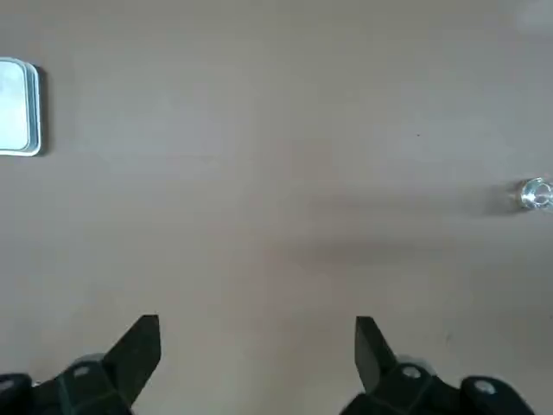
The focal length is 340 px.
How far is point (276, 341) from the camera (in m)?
0.644
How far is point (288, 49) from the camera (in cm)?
57.6
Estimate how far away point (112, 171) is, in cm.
58.5
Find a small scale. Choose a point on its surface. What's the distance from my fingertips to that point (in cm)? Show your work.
Where the fingertips would meet: pixel (260, 321), depth ≈ 15.6 cm
Small scale: pixel (17, 118), depth ≈ 55.0 cm
Forward = object depth − fingertip depth = 55.0 − 15.6 = 39.4 cm
Right of the fingertips ≈ -42.2 cm
Down from the fingertips ≈ -20.5 cm
Straight-line distance = √(forward² + right² + down²) = √(39.4² + (-42.2)² + (-20.5)²) = 61.3 cm
